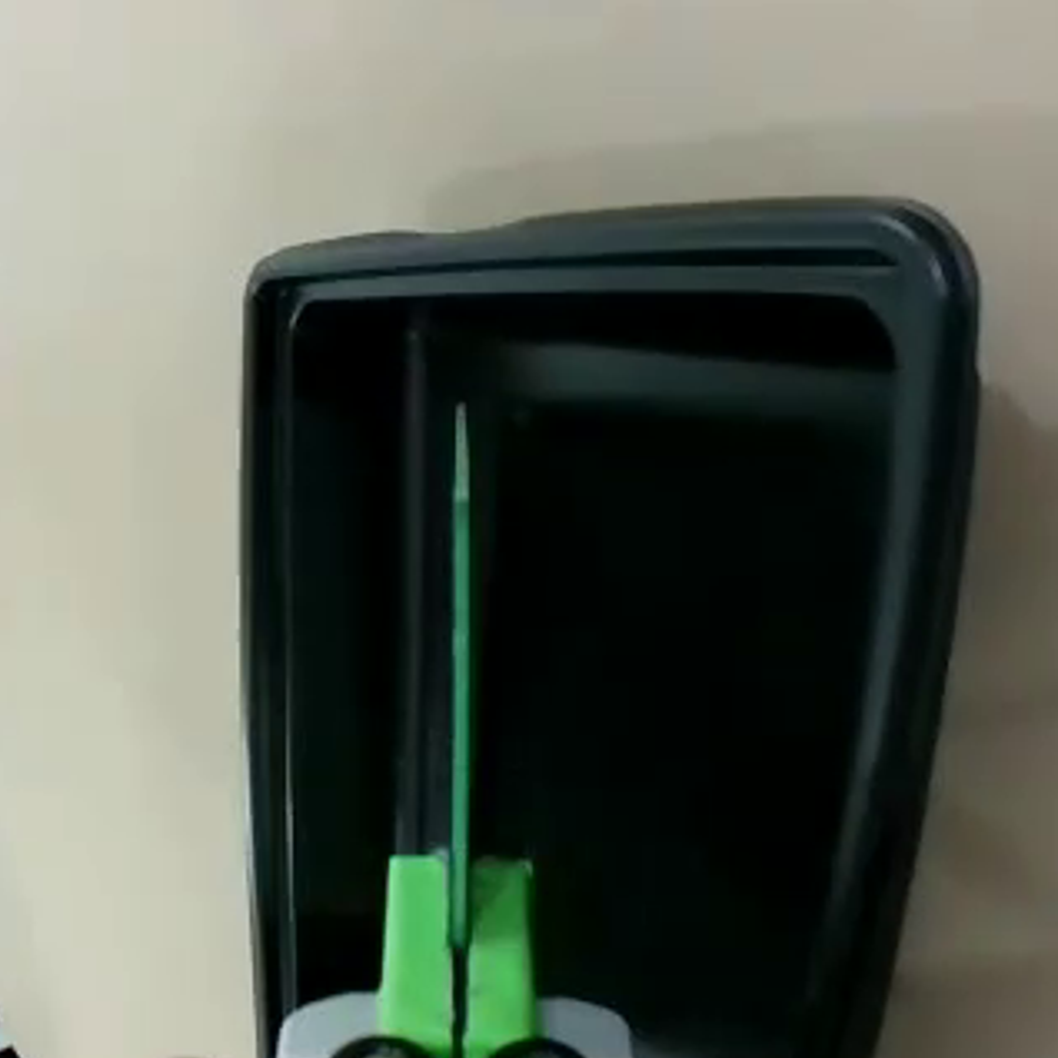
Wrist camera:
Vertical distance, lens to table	12.7 cm
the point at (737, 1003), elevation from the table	0.0 cm
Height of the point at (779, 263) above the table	2.7 cm
